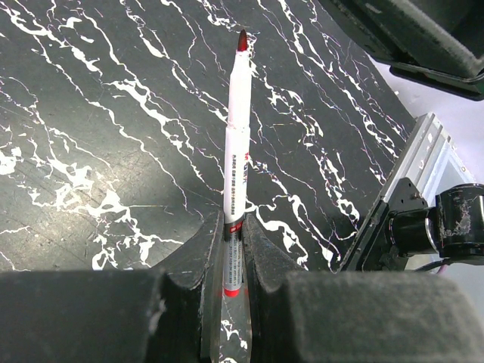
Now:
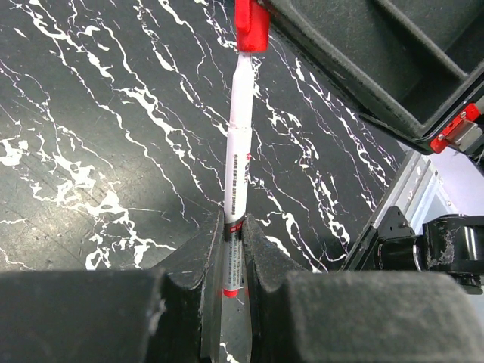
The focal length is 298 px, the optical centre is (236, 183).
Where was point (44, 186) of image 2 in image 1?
[43, 192]
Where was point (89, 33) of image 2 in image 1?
[71, 26]
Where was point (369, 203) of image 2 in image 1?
[378, 176]
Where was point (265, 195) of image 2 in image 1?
[268, 179]
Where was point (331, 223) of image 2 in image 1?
[339, 201]
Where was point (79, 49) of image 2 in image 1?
[62, 44]
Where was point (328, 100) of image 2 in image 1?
[330, 72]
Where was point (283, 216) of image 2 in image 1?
[289, 199]
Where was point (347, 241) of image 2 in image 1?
[357, 218]
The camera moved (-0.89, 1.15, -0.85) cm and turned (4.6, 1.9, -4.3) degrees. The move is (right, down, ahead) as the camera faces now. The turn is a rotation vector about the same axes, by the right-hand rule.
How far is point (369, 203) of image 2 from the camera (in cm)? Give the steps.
Same point in image 1: (378, 176)
Lens distortion: small
Without the rotation = (378, 176) rotated by (-4.6, -1.9, 4.3) degrees = (366, 210)
Parallax in y = 210 − 203 = 7 px, too small to triangulate
Depth ≈ 46.8 cm
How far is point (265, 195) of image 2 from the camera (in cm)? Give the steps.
Same point in image 1: (268, 179)
Lens distortion: small
Without the rotation = (268, 179) rotated by (-4.6, -1.9, 4.3) degrees = (257, 205)
Parallax in y = 205 − 195 = 10 px
Pixels from centre = 205 − 183 = 22 px
Depth = (focal length × move down − pixels from centre × move ahead) / parallax = (298 × 1.15 − 22 × (-0.85)) / 10 = (342.7 − (-18.7)) / 10 = 361.4 / 10 = 36.1 cm
